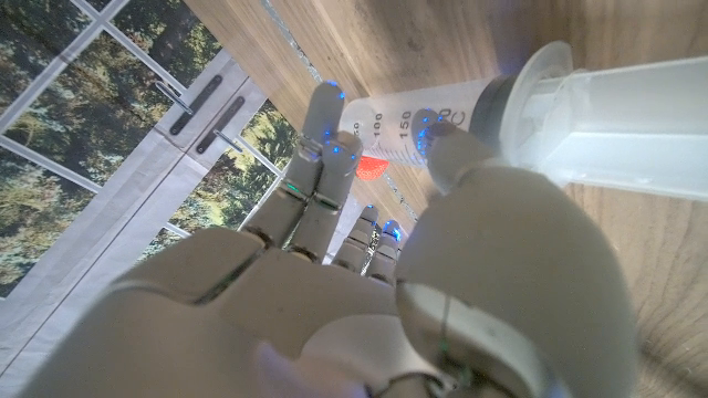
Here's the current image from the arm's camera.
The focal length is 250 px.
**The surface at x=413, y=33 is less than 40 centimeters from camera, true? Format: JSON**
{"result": true}

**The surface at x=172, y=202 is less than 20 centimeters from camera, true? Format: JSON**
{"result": false}

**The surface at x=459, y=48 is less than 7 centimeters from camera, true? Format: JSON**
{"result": false}

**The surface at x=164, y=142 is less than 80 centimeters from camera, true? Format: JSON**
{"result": true}

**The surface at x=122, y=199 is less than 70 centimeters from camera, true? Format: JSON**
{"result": true}

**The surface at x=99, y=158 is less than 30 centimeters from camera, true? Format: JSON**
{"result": false}

